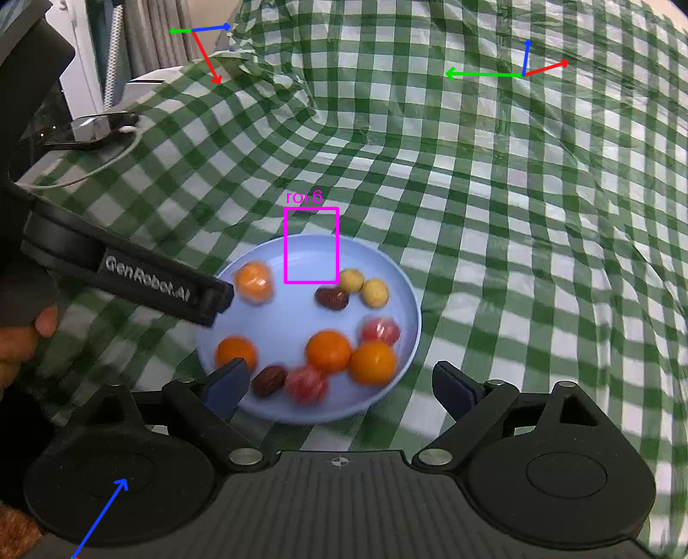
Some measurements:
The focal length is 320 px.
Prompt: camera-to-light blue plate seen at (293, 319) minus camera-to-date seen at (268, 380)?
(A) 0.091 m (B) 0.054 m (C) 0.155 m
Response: (B) 0.054 m

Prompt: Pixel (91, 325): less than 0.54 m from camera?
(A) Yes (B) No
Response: (A) Yes

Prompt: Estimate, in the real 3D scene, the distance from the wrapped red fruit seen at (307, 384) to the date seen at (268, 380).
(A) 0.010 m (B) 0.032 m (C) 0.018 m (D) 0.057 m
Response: (B) 0.032 m

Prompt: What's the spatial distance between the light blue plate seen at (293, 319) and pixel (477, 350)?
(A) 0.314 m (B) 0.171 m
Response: (B) 0.171 m

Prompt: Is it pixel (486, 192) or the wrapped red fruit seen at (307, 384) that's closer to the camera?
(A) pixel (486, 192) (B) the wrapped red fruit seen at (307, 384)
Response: (B) the wrapped red fruit seen at (307, 384)

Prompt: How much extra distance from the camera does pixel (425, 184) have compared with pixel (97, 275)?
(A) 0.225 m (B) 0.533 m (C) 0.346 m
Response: (C) 0.346 m

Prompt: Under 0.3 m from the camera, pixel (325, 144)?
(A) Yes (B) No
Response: (B) No

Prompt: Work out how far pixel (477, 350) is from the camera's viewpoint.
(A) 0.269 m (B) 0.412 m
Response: (A) 0.269 m

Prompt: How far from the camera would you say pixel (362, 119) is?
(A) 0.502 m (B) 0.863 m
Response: (A) 0.502 m

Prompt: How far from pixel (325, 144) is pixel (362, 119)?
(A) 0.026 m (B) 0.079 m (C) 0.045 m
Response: (B) 0.079 m

